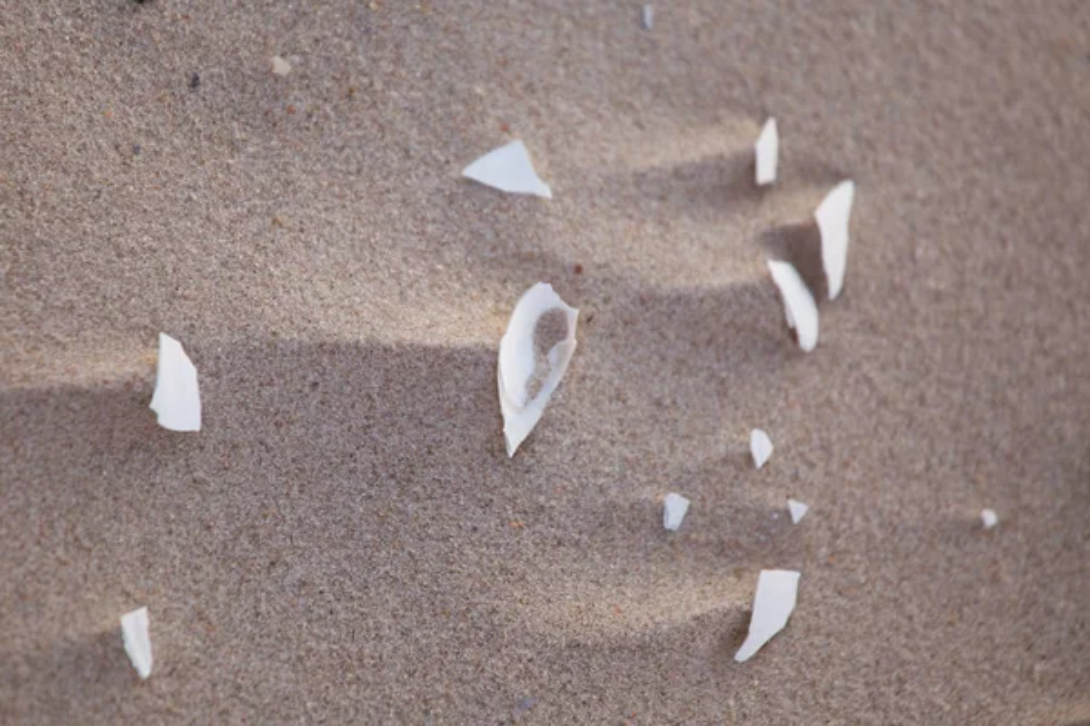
Question: Say how far the point at (896, 541) is from the white shell fragment at (527, 363). Answer in cm.
Answer: ~8.6 cm

Question: Camera distance of the point at (297, 485) (cm)?
Answer: About 26.5 cm.

Question: Does the gap between the lens and the point at (97, 109) exceed 60 cm?
Answer: no

Question: Tell me how far into the scene the white shell fragment at (527, 363) sits, measured from the camera. Answer in cm.
Answer: Around 27.6 cm.

Question: Estimate the true distance between the point at (97, 109) and the point at (209, 605). Answer in cm.
Answer: Somewhere around 9.8 cm.

Question: Guess how far the point at (896, 541) is from the lens. Answer in cm.
Answer: 29.0 cm, roughly.

Question: I'd like the distance from the camera to the point at (209, 605). Answer in cm.
Answer: The point at (209, 605) sits about 25.8 cm away.

